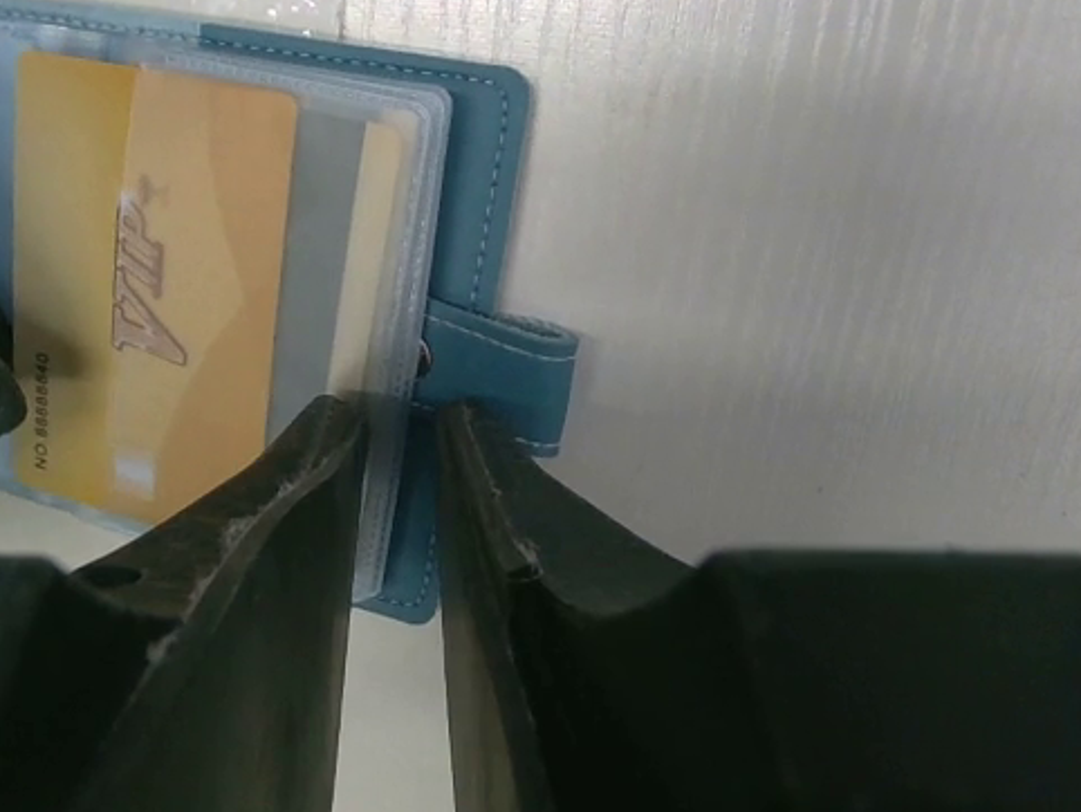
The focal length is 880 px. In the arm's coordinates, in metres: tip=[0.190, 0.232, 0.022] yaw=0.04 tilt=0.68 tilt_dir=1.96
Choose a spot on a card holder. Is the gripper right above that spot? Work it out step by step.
Card holder: at (503, 362)
Spot straight below the gripper: (402, 412)
Error right in the picture ~ 0.016 m
Error up in the picture ~ 0.009 m
Picture right, in the arm's axes = (cos(yaw), sin(yaw)) = (cos(0.04), sin(0.04)) = (0.999, 0.040)
Picture up, in the arm's axes = (-sin(yaw), cos(yaw)) = (-0.040, 0.999)
Move = error right * picture right + error up * picture up = 0.016 * (0.999, 0.040) + 0.009 * (-0.040, 0.999) = (0.016, 0.010) m
Target = tip + move = (0.190, 0.232) + (0.016, 0.010) = (0.206, 0.242) m
Distance to move = sqrt(0.016**2 + 0.010**2) = 0.019 m
Lined up (within 0.02 m)? 0.019 < 0.02, so yes
